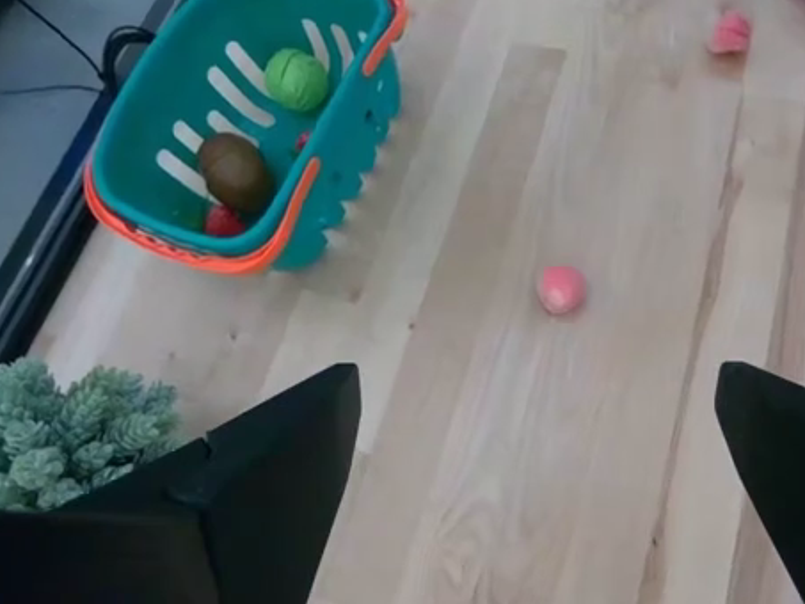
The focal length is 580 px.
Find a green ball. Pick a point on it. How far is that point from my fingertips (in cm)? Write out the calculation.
Where the fingertips would meet: at (544, 393), depth ≈ 11.0 cm
Green ball: at (295, 71), depth ≈ 45.5 cm
Forward = object depth − fingertip depth = 45.5 − 11.0 = 34.5 cm
Right of the fingertips ≈ -16.5 cm
Down from the fingertips ≈ -19.5 cm
Straight-line distance = √(forward² + right² + down²) = √(34.5² + (-16.5)² + (-19.5)²) = 42.9 cm
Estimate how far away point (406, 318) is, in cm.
41.5
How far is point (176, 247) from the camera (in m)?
0.364
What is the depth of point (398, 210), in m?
0.444
